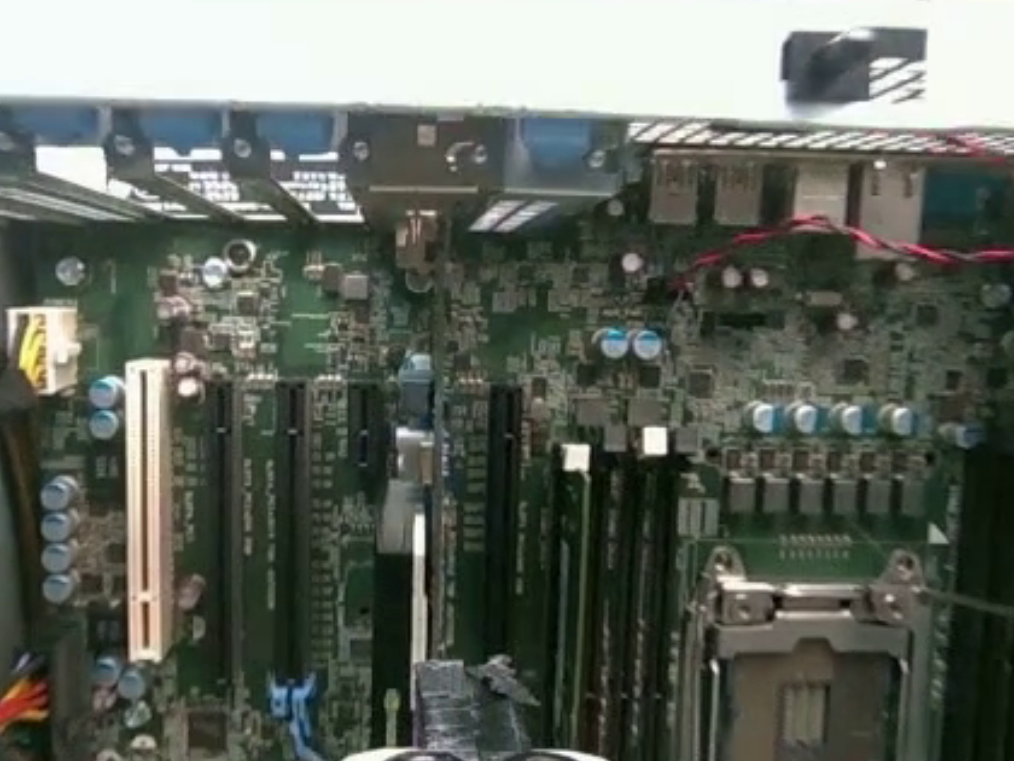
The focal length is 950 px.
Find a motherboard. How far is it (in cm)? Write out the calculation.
Pixel: (636, 450)
Endpoints: (44, 475), (961, 495)
Apparent size = sqrt((961 - 44)^2 + (495 - 475)^2) = 917 px
Physical size: about 27.4 cm
Depth = focal length * physical size / apparent size = 950 * 27.4 / 917 = 28.4 cm
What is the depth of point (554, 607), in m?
0.282
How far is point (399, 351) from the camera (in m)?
0.276
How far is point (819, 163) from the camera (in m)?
0.245
